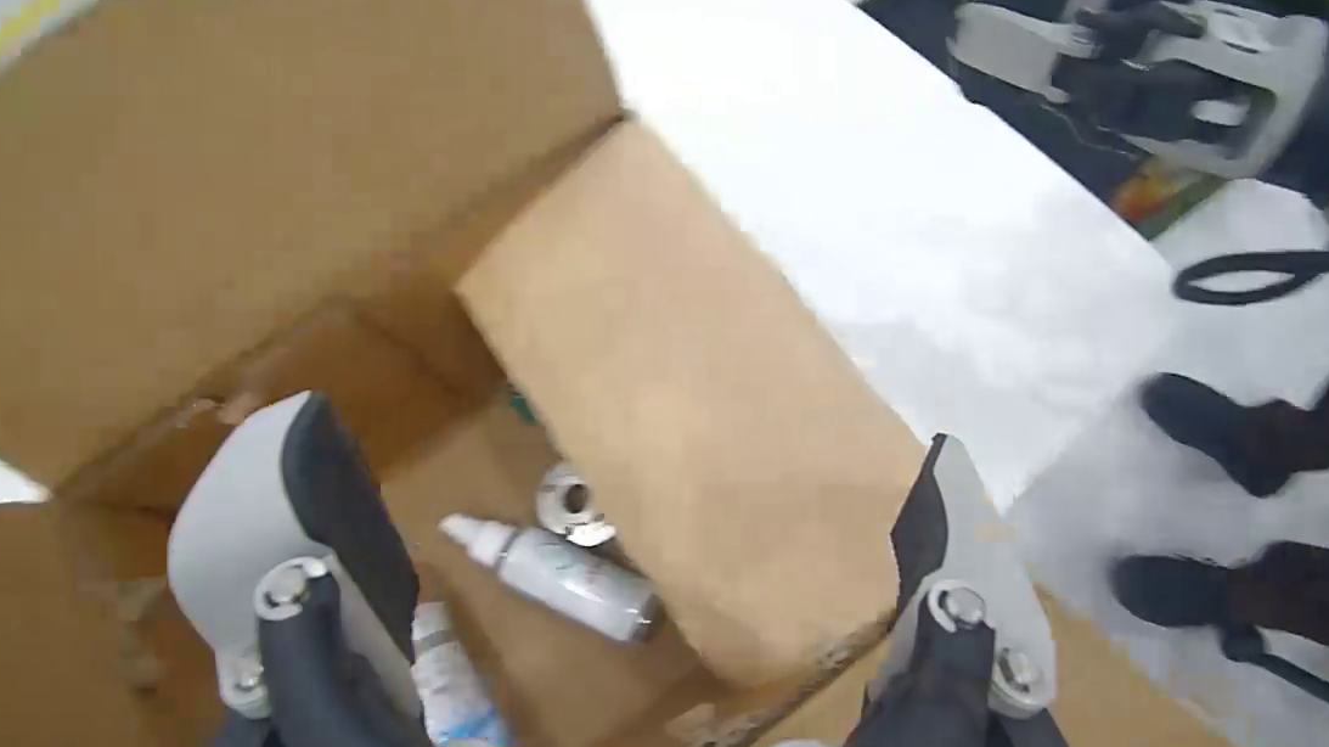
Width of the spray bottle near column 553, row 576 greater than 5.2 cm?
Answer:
no
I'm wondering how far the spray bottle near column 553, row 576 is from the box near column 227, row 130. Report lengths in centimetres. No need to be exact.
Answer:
My estimate is 26 cm.
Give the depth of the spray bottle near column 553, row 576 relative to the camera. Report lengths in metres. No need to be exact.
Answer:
I'd estimate 0.33 m.
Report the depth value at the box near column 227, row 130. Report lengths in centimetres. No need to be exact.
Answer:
Around 21 cm.
